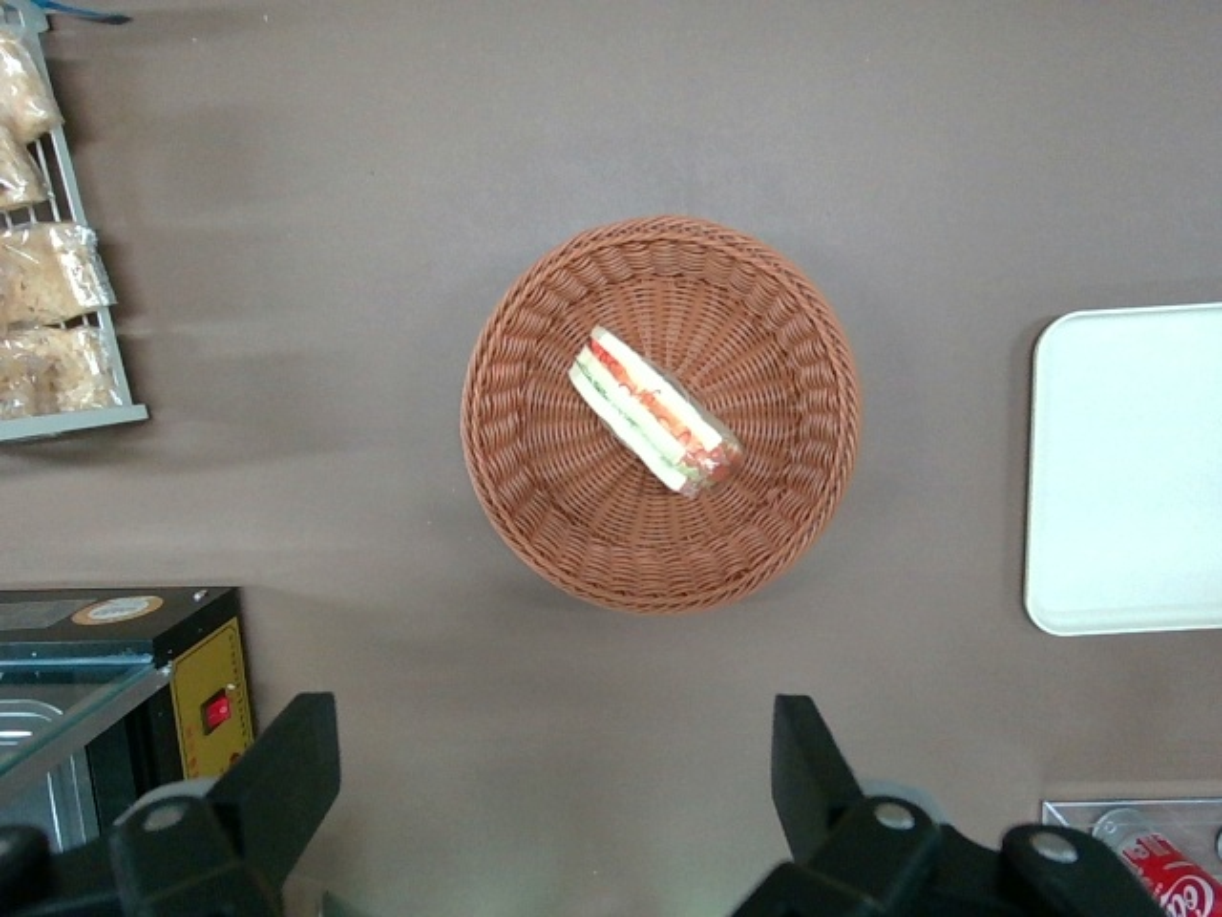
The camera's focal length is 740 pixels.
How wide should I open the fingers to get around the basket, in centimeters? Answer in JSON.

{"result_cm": 29.3}

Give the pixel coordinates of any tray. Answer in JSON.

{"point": [1131, 470]}

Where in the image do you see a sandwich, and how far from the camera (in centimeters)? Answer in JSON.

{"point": [657, 409], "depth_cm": 49.7}

